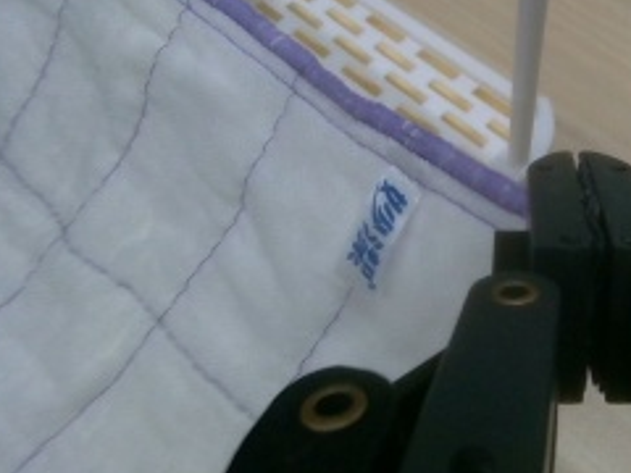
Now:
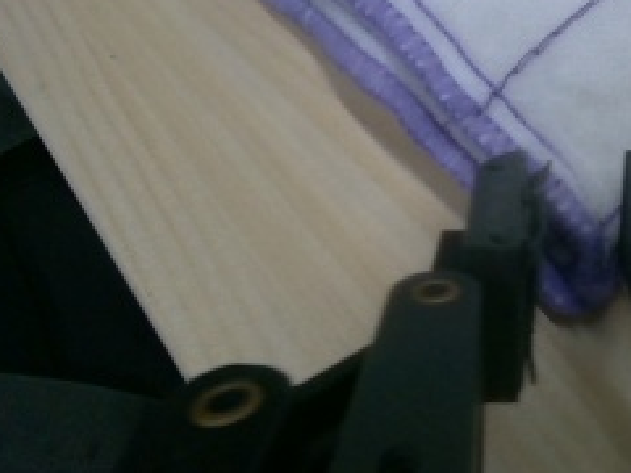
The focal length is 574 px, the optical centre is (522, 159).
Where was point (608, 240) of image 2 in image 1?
moved
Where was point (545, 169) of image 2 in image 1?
moved
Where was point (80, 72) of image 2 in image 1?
out of view
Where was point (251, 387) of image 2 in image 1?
on the gripper
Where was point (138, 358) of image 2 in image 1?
out of view
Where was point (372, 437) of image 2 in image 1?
on the gripper
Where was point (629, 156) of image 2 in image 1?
on the gripper
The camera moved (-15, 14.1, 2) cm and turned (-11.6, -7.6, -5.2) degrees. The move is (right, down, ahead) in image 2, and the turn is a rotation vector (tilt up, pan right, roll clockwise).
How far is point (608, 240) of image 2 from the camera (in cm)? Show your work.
Match in image 1: it moved, so can't triangulate
Estimated depth ~ 9.6 cm
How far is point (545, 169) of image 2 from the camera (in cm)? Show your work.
Match in image 1: it moved, so can't triangulate
Estimated depth ~ 10.0 cm
